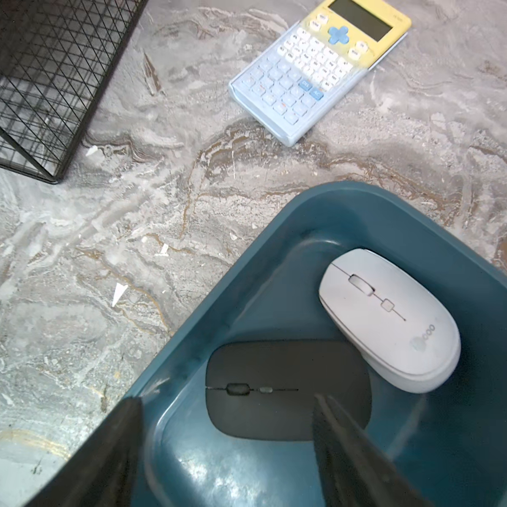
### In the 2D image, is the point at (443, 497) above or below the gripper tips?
Below

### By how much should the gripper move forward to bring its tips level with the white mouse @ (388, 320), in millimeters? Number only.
86

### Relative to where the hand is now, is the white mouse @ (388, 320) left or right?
right

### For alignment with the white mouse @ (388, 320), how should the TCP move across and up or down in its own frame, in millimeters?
right by 104, down by 34

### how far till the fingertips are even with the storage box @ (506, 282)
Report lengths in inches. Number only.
2.7

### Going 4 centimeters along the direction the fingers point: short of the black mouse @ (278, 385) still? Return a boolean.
True

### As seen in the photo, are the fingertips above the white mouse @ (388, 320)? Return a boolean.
False

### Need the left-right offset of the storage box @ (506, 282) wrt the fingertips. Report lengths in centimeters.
right by 14.9

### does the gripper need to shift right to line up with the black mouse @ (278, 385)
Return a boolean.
True

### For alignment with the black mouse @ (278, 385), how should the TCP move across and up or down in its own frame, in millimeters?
right by 31, down by 68

